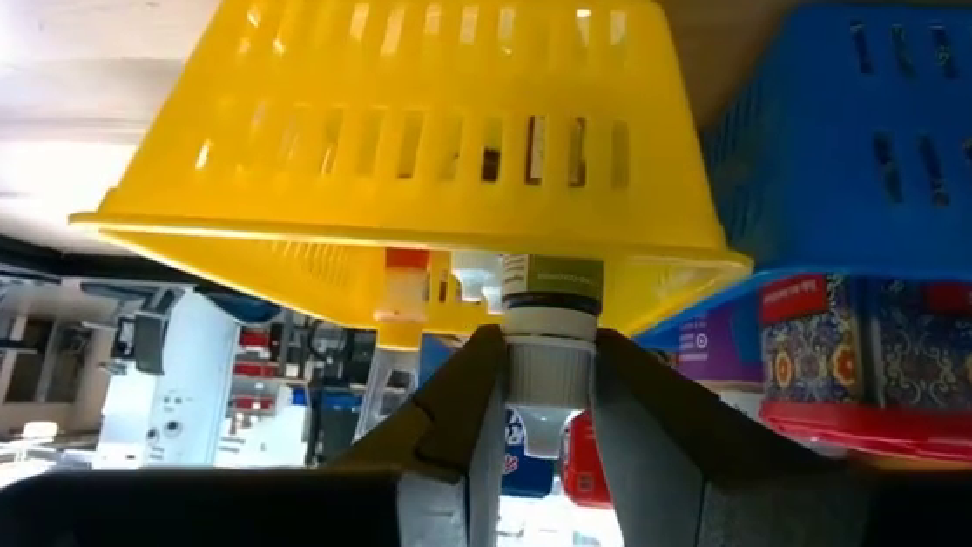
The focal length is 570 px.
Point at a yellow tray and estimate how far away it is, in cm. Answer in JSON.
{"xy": [439, 122], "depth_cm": 9.4}
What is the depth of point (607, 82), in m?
0.097
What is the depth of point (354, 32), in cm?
10.6
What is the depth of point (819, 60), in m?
0.098
